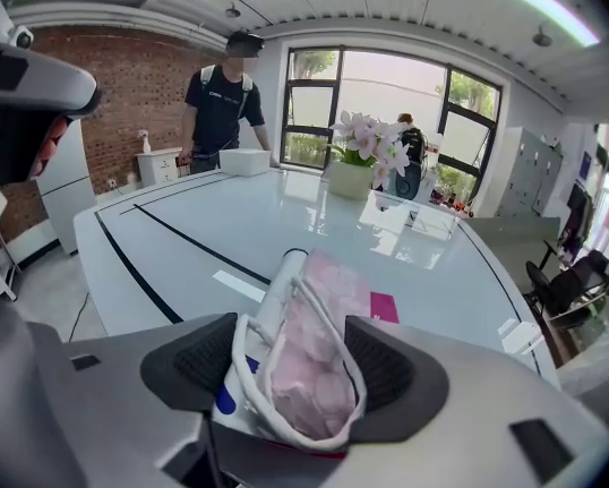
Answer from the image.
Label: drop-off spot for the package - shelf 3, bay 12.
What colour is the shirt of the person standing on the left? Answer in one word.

Black

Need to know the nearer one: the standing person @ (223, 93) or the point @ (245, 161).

The point @ (245, 161)

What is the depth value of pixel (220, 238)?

Approximately 20.0 cm

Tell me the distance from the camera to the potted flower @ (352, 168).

Approximately 36.0 cm

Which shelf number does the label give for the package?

The label gives shelf 3 for the package.

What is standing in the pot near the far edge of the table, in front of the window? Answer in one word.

Flowers

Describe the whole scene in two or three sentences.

A gripper holds a pinkish package with a white cord-like loop over a glossy white table marked with black lines. A pot of pale flowers and a white container stand toward the far side of the table. Two people are standing in the room beyond, near a large window and a brick wall.

